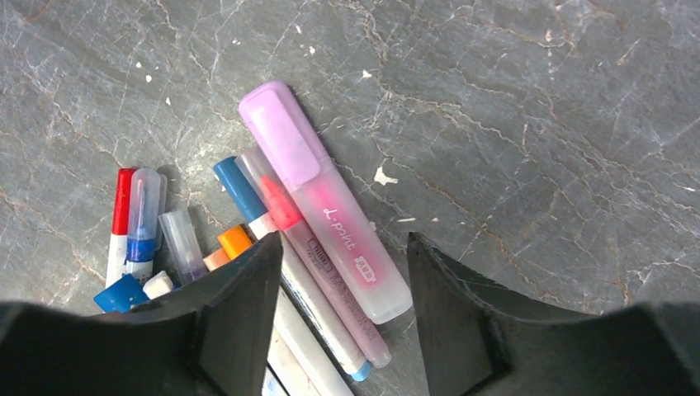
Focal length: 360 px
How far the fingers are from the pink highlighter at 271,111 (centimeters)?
Approximately 6.2 centimetres.
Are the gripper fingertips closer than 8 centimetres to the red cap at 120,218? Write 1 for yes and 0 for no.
0
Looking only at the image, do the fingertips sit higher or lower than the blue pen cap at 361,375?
Higher.
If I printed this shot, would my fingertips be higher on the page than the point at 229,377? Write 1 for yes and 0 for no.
1.
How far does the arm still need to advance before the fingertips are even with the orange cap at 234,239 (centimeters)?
Approximately 0.9 centimetres.
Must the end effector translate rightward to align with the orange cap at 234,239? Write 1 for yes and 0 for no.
0
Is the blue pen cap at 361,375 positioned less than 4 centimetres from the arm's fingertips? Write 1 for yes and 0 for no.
0
